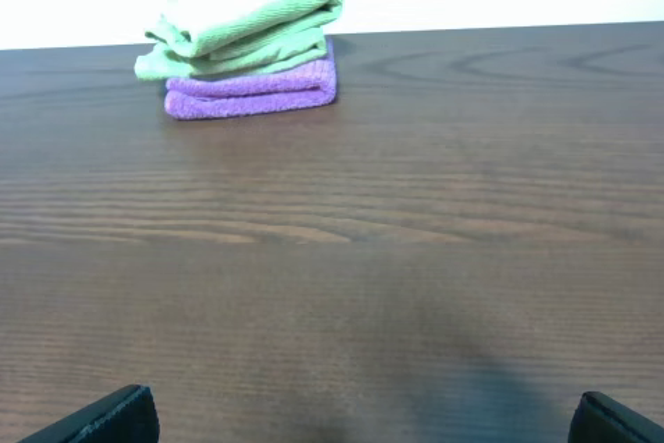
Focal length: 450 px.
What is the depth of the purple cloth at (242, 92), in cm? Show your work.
Real span ≈ 15.4 cm
Edge pixels: (167, 111), (335, 70)
Span in the image = √((335 - 167)² + (111 - 70)²) = 173 px
Depth = focal length · real span / span in the image = 450 · 15.4 / 173 = 40.1 cm
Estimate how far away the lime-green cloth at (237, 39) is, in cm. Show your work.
Real span ≈ 15.0 cm
Edge pixels: (156, 39), (323, 39)
Span in the image = 323 - 156 = 167 px
Depth = focal length · real span / span in the image = 450 · 15.0 / 167 = 40.4 cm
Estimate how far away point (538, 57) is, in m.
0.458
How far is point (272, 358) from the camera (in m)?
0.230
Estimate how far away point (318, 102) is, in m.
0.409
